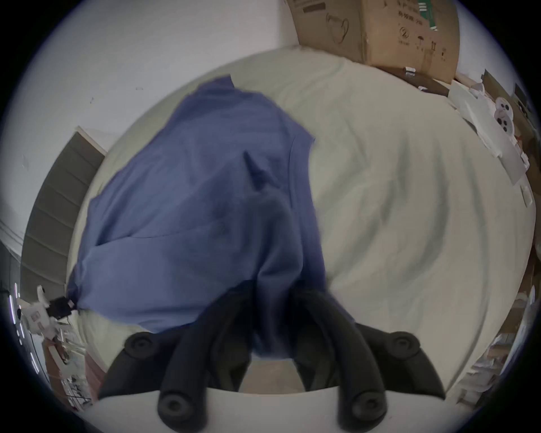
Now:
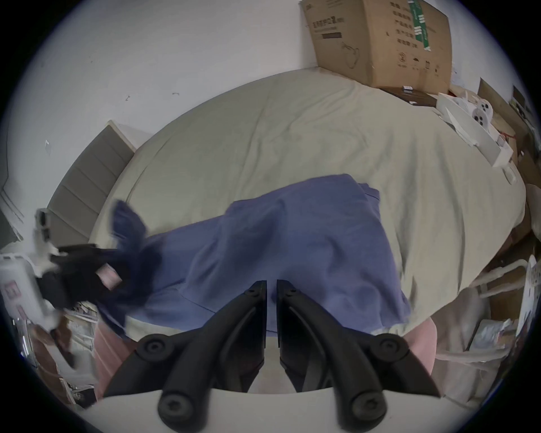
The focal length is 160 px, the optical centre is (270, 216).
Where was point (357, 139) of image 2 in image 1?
[350, 149]
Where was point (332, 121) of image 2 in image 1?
[309, 114]
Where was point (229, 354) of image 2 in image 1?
on the gripper
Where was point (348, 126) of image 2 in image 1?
[335, 124]
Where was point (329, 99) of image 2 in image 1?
[307, 81]
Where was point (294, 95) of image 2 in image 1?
[262, 78]
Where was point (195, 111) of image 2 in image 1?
[158, 106]
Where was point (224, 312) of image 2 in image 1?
on the gripper
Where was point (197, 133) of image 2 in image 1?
[147, 139]
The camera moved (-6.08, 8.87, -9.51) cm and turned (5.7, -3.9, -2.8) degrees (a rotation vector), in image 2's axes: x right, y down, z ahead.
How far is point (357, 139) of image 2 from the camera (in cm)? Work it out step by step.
Match in image 1: (350, 149)
Lens distortion: too large to triangulate
Estimated depth: about 24.0 cm
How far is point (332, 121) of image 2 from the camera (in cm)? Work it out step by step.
Match in image 1: (309, 114)
Lens distortion: too large to triangulate
Estimated depth: about 28.6 cm
